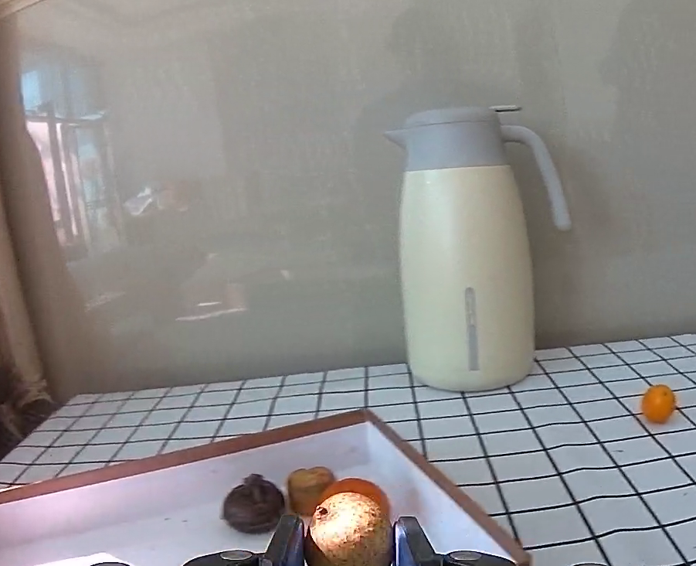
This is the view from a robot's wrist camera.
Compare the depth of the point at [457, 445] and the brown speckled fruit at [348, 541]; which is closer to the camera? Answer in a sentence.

When the point at [457, 445] and the brown speckled fruit at [348, 541] are compared by distance to the camera, the closer is the brown speckled fruit at [348, 541].

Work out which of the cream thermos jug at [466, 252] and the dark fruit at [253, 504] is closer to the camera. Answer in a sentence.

Comparing the cream thermos jug at [466, 252] and the dark fruit at [253, 504], the smaller distance from the camera belongs to the dark fruit.

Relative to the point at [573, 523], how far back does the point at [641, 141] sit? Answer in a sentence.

Seen from the camera, the point at [641, 141] lies further off than the point at [573, 523] by about 12.4 in.

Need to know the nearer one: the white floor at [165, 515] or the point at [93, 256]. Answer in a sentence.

Between the white floor at [165, 515] and the point at [93, 256], the lens is nearest to the white floor at [165, 515].

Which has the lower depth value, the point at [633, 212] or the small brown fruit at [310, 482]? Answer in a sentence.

Looking at the point at [633, 212] and the small brown fruit at [310, 482], what sits nearer the lens is the small brown fruit at [310, 482].

